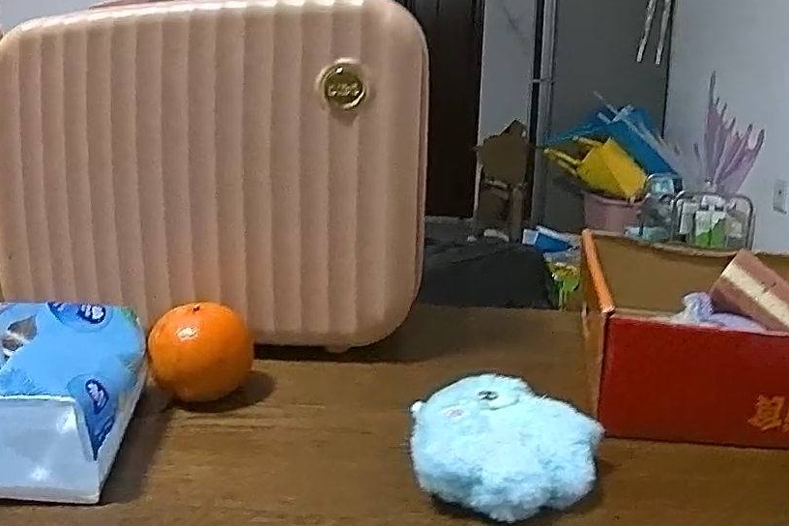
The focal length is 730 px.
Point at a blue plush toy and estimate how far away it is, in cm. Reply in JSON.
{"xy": [506, 445], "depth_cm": 31.2}
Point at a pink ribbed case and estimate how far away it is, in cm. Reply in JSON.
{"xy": [205, 173], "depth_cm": 41.8}
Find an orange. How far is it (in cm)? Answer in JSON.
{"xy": [201, 350], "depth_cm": 38.6}
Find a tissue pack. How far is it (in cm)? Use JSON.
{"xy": [20, 394], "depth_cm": 27.6}
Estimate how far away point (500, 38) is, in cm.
436.7
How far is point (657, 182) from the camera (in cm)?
228.9
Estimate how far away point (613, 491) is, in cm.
33.8
